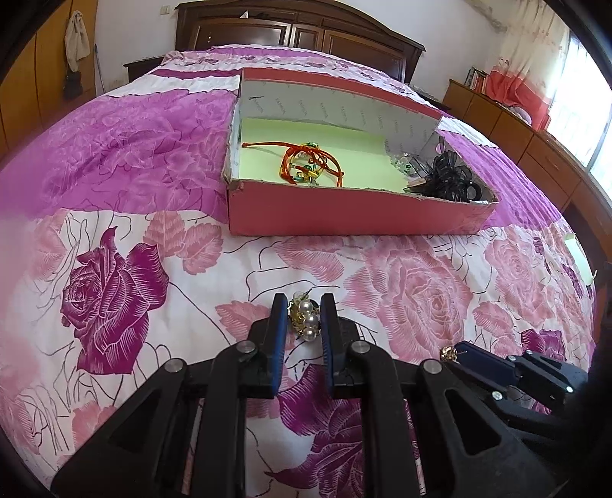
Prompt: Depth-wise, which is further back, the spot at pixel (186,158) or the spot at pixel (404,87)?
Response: The spot at pixel (404,87).

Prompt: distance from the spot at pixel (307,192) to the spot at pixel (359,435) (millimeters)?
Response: 134 millimetres.

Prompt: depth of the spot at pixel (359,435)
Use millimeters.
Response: 84 millimetres.

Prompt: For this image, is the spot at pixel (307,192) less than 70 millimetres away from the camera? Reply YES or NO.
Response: NO.

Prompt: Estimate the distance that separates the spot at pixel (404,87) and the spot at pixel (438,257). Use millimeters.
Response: 1534 millimetres.

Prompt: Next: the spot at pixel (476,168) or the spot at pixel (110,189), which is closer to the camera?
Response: The spot at pixel (110,189).

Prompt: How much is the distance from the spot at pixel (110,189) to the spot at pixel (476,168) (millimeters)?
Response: 577 millimetres.

